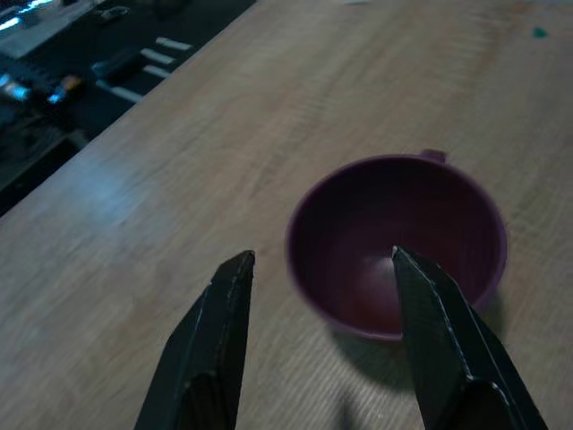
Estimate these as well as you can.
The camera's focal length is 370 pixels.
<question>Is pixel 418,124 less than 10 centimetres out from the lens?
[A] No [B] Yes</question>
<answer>[A]</answer>
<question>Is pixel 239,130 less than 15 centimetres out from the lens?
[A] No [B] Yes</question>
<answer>[A]</answer>
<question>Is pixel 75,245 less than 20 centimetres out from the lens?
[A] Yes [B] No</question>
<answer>[B]</answer>
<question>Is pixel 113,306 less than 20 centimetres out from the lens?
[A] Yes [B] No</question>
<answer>[B]</answer>
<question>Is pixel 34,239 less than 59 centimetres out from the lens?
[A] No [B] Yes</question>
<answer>[B]</answer>
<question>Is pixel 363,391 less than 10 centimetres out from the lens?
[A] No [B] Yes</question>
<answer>[A]</answer>
